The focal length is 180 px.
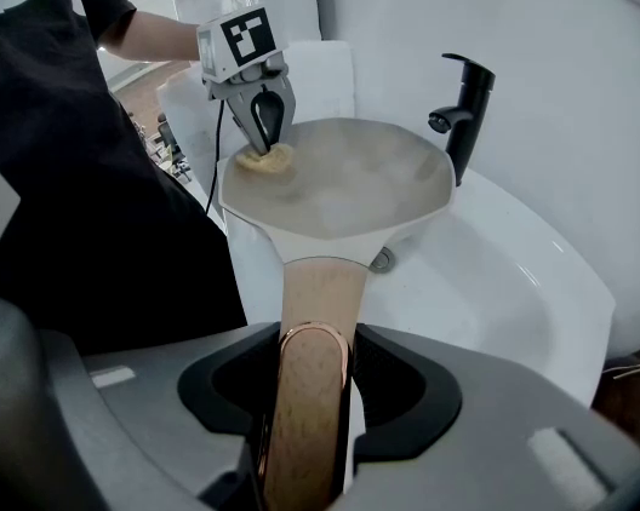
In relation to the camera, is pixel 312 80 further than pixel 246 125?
Yes

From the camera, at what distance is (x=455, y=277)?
240 mm

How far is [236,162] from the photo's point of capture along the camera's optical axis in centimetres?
22.9

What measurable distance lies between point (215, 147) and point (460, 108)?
0.510 metres

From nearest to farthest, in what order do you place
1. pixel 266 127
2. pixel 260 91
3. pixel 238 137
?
1. pixel 260 91
2. pixel 266 127
3. pixel 238 137

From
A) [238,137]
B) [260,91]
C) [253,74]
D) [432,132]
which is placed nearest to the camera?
[253,74]

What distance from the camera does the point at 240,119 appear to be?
189 millimetres

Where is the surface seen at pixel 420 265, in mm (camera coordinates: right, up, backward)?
(162, -19, -276)

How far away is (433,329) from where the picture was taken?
23.4cm

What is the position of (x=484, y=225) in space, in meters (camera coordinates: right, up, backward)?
(0.253, 0.040, -0.223)

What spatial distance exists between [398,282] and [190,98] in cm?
57.6

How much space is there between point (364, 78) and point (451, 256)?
491mm

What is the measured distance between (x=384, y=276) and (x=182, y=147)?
1.788 feet

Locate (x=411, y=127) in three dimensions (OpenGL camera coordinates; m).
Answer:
(0.214, 0.294, -0.339)

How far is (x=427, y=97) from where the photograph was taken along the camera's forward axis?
262 mm

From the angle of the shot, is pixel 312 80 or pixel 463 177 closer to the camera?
pixel 463 177

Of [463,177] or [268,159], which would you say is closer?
[268,159]

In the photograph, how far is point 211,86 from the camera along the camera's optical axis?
14.0 centimetres

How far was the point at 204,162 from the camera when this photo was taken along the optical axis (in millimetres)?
399

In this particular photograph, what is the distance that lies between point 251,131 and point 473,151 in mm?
385

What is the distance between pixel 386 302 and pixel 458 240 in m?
0.152

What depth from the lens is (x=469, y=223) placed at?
0.239m

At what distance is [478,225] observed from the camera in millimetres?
229
